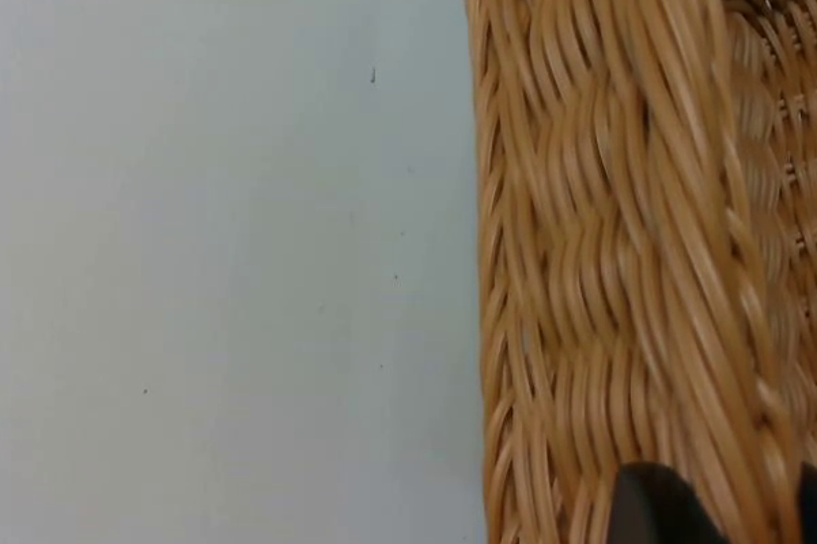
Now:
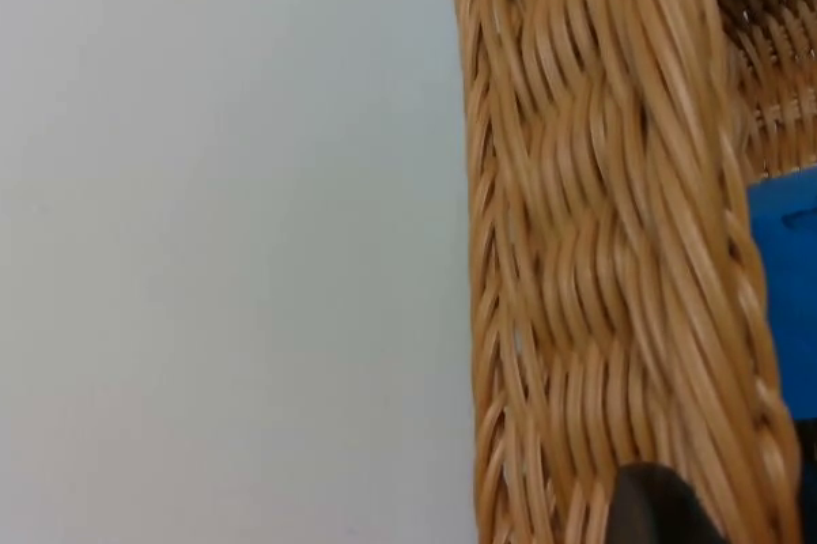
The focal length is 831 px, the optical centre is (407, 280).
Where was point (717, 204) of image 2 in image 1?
moved
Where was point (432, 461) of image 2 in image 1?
[261, 322]
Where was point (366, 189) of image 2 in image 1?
[166, 17]
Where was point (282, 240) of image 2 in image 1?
[57, 74]
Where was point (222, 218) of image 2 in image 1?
out of view
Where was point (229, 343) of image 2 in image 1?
out of view
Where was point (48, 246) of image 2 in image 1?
out of view
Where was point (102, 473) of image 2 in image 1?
out of view
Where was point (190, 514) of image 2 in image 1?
out of view
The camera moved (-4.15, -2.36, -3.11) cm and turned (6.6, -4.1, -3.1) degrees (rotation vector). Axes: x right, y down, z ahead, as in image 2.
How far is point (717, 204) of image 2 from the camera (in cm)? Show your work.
Same point in image 1: it moved, so can't triangulate
Depth ≈ 12.3 cm
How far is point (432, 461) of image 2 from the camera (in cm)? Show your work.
Same point in image 1: (261, 322)
Lens distortion: small
Without the rotation = (261, 322) rotated by (-6.6, 4.1, 3.1) degrees = (316, 412)
Parallax in x = 316 - 432 = -116 px
Pixels from centre = 316 - 407 = -91 px
Depth = (focal length × move right - pixels from centre × move ahead) / parallax = (831 × (-4.15) - (-91) × (-3.11)) / (-116) = (-3448.65 - 283.01) / (-116) = -3731.66 / (-116) = 32.2 cm
